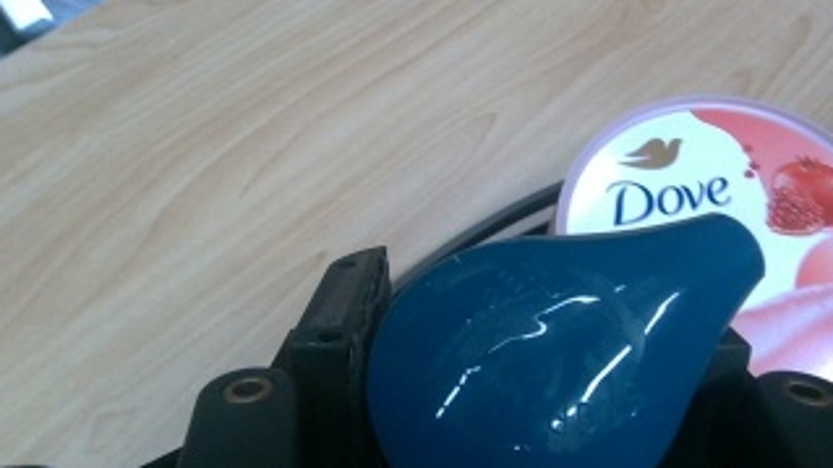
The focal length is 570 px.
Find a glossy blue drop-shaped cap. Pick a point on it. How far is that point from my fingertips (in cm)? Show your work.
Where the fingertips would meet: pixel (489, 315), depth ≈ 11.4 cm
Glossy blue drop-shaped cap: pixel (547, 341), depth ≈ 7.4 cm
Ahead = object depth − fingertip depth = 7.4 − 11.4 = -4.0 cm
Right of the fingertips ≈ 0.4 cm
Down from the fingertips ≈ 0.1 cm
Distance = √(ahead² + right² + down²) = √((-4.0)² + 0.4² + 0.1²) = 4.0 cm
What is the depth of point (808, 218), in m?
0.154
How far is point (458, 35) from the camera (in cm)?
27.5
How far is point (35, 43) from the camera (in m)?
0.282
